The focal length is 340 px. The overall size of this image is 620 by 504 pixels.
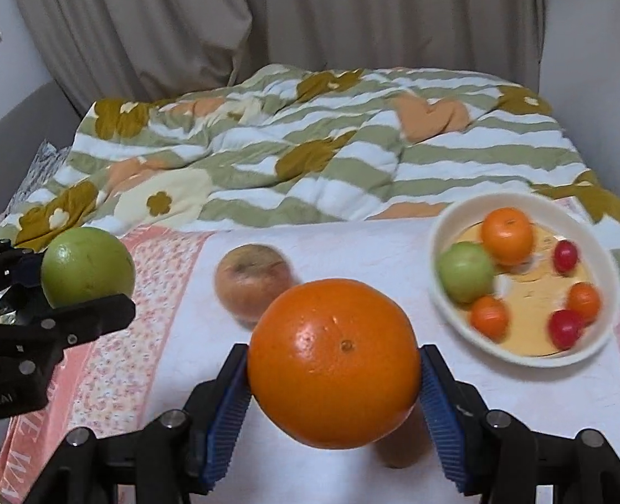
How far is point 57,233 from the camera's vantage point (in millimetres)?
843

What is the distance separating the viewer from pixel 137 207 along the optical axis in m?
0.779

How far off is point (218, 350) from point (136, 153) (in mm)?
885

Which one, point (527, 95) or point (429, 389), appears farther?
point (527, 95)

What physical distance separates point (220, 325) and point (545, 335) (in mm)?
307

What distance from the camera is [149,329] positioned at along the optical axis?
1.108 feet

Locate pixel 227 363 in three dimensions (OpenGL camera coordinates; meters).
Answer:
(-0.027, -0.036, -0.104)

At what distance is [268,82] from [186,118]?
12.87 inches

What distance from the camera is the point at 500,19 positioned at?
961 mm

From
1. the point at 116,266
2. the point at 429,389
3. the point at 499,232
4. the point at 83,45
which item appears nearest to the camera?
the point at 429,389

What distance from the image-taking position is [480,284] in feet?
0.820

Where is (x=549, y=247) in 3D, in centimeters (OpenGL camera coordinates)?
(25.1, 0.8, -29.5)

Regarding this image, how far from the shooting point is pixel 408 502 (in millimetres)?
188

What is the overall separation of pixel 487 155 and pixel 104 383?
84.3 centimetres

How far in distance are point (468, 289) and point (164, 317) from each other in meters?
0.304

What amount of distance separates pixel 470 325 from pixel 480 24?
1366 mm

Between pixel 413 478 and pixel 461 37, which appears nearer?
pixel 413 478

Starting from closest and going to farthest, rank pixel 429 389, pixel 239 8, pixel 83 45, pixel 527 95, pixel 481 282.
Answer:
pixel 429 389, pixel 481 282, pixel 527 95, pixel 239 8, pixel 83 45

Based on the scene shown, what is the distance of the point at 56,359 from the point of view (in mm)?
109

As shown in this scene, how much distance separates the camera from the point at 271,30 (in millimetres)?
1147

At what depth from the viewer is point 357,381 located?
0.292 ft

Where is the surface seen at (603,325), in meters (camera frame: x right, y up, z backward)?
(0.254, -0.061, -0.208)

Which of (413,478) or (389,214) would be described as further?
(389,214)
